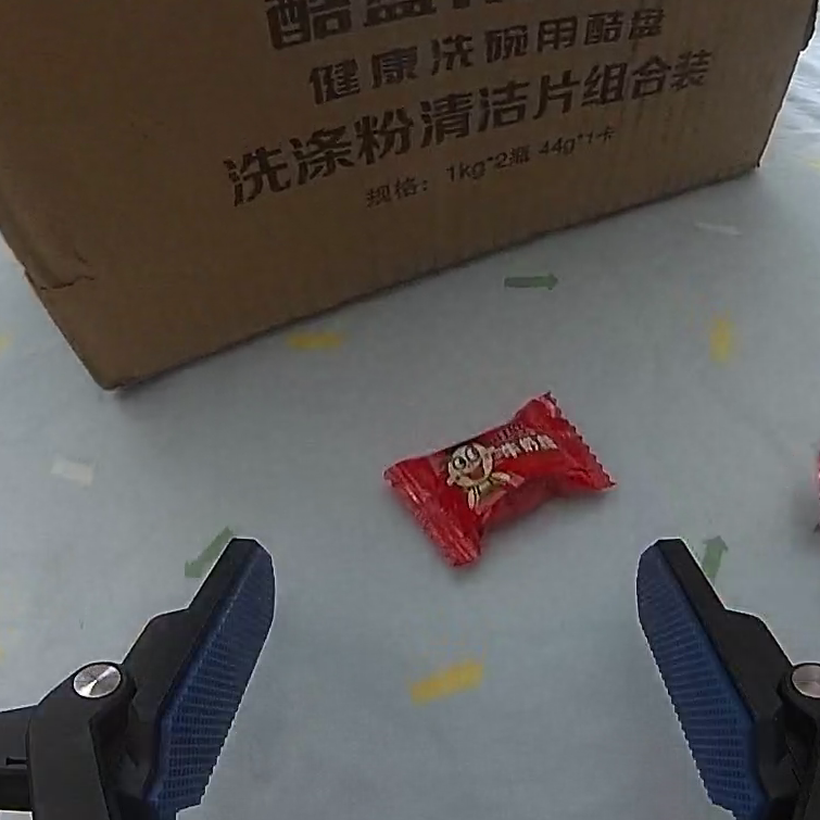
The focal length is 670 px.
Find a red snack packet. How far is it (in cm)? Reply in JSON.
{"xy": [507, 470], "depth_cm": 14.0}
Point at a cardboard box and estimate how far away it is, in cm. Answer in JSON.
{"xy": [278, 19], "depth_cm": 10.9}
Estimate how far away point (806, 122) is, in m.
0.24
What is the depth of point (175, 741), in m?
0.07
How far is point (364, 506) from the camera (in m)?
0.15
